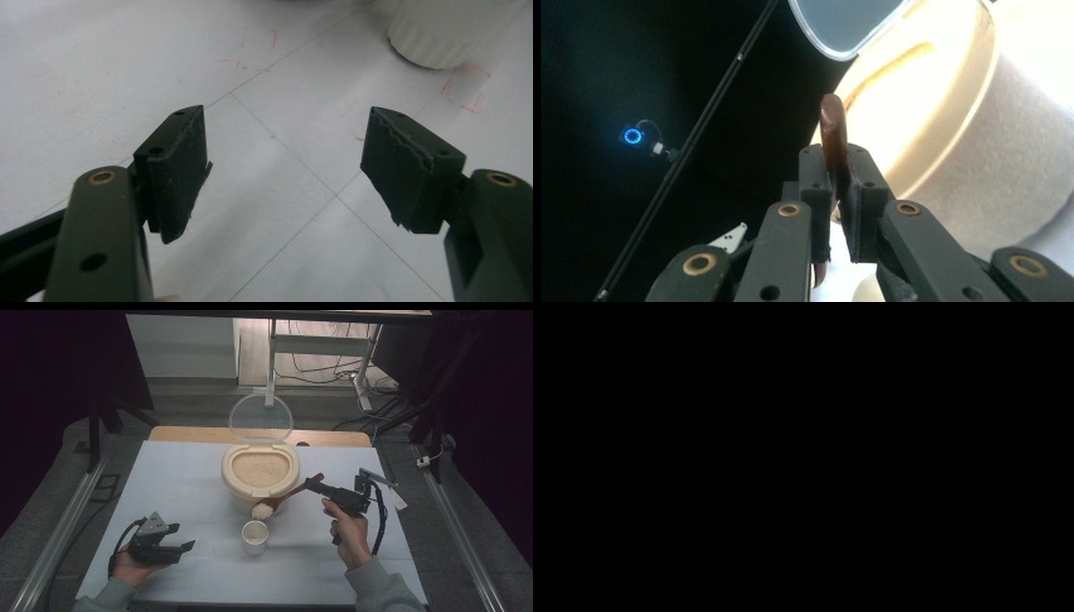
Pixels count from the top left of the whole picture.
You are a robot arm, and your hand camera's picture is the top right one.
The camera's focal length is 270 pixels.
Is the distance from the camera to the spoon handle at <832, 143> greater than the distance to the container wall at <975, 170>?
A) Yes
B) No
B
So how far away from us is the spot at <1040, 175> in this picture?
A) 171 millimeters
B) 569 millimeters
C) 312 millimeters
A
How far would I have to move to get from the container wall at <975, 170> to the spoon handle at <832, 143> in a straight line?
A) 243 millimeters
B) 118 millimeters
B
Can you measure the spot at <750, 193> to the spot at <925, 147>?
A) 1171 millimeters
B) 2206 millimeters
A
